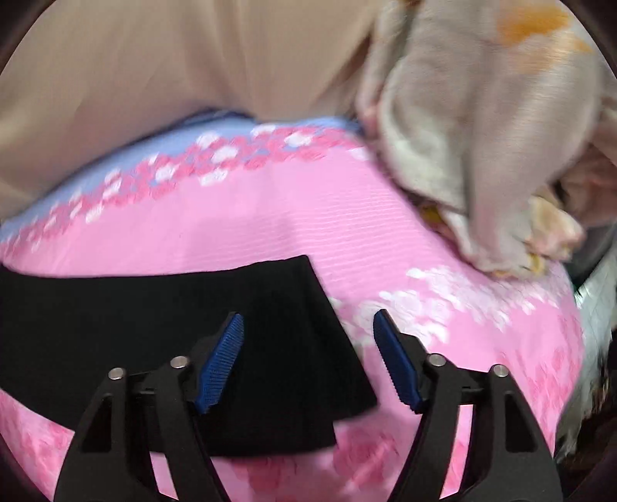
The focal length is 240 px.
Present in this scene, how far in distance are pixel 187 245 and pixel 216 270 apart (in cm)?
5.1

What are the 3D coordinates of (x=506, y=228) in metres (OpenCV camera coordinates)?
(0.197, -0.025, 0.179)

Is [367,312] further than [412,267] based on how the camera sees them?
No

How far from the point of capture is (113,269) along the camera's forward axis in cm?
17.8

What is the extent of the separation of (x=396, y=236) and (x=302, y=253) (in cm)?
8.6

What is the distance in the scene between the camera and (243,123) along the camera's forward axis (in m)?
0.35

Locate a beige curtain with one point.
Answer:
(154, 70)

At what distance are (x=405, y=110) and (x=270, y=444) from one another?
31.6 cm

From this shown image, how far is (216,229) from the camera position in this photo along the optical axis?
0.21 m

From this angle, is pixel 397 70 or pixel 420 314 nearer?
pixel 420 314

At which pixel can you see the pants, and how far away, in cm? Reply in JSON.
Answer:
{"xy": [154, 309], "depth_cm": 14.3}

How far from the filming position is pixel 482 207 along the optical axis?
0.20 meters

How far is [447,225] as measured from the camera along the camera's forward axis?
0.23 meters

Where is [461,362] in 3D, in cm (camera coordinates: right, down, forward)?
(10.5, 7.6, 12.9)

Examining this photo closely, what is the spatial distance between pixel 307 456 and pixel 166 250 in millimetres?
201

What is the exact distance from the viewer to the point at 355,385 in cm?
11.9

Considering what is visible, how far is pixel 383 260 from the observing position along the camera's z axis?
0.613 feet

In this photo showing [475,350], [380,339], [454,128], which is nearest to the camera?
[380,339]

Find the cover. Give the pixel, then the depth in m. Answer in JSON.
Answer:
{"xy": [270, 216], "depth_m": 0.219}

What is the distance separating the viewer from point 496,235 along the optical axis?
0.618 feet
